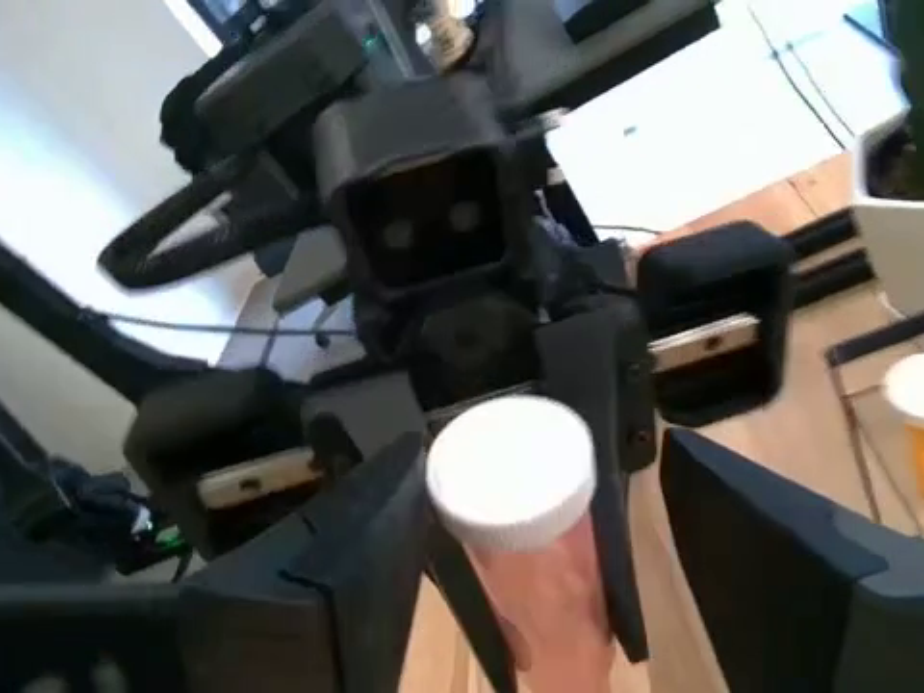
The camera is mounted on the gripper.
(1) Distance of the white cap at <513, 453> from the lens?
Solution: 0.101m.
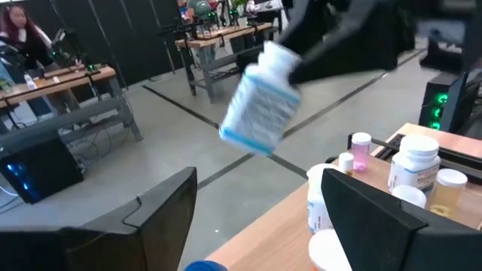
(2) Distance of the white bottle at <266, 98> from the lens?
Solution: 0.195m.
